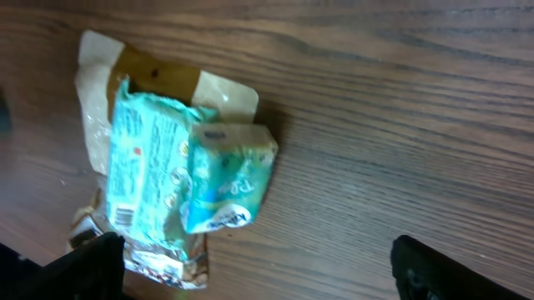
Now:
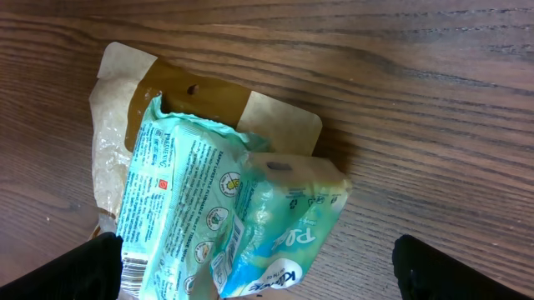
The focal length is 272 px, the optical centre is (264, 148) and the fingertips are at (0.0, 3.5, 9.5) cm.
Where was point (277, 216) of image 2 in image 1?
[213, 172]
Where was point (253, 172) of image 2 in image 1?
[193, 140]
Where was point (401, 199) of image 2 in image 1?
[323, 155]
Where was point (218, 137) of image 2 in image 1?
[174, 111]
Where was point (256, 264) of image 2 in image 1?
[205, 207]
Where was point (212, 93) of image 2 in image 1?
[170, 75]
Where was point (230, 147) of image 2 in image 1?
[183, 120]
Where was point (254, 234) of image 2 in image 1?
[200, 186]
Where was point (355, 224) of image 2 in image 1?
[291, 176]
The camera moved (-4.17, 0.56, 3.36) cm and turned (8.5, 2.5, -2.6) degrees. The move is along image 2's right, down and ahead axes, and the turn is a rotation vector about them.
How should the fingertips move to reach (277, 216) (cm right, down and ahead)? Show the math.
Same point in image 1: (213, 172)
Lens distortion: small
Without the rotation = (213, 172) rotated by (-8.5, -2.5, 2.6) degrees = (197, 211)
Shift in x = 197 - 277 = -80 px
Pixels from centre = 197 - 264 = -67 px
Depth = (focal length * move right - pixels from centre * move ahead) / shift = (272 * (-4.17) - (-67) * 3.36) / (-80) = (-1134.24 - (-225.12)) / (-80) = -909.12 / (-80) = 11.4 cm
Right of the camera = (x - centre x) * depth / focal length = (277 - 264) * 11.4 / 272 = 0.5 cm
Down from the camera = (y - centre y) * depth / focal length = (216 - 148) * 11.4 / 272 = 2.9 cm
Offset = (right, down, depth) - fingertips = (0.5, 2.9, 11.4) - (0.0, 3.5, 9.5) = (0.5, -0.6, 1.9) cm
Would the fingertips close on that exact spot? no
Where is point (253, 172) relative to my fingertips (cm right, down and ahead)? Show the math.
Same point in image 1: (193, 140)
Lens distortion: small
Without the rotation = (193, 140) rotated by (-8.5, -2.5, 2.6) degrees = (179, 177)
Shift in x = 179 - 253 = -74 px
Pixels from centre = 179 - 264 = -85 px
Depth = (focal length * move right - pixels from centre * move ahead) / shift = (272 * (-4.17) - (-85) * 3.36) / (-74) = (-1134.24 - (-285.6)) / (-74) = -848.64 / (-74) = 11.5 cm
Right of the camera = (x - centre x) * depth / focal length = (253 - 264) * 11.5 / 272 = -0.5 cm
Down from the camera = (y - centre y) * depth / focal length = (172 - 148) * 11.5 / 272 = 1.0 cm
Offset = (right, down, depth) - fingertips = (-0.5, 1.0, 11.5) - (0.0, 3.5, 9.5) = (-0.5, -2.5, 2.0) cm
Would the fingertips close on that exact spot? no
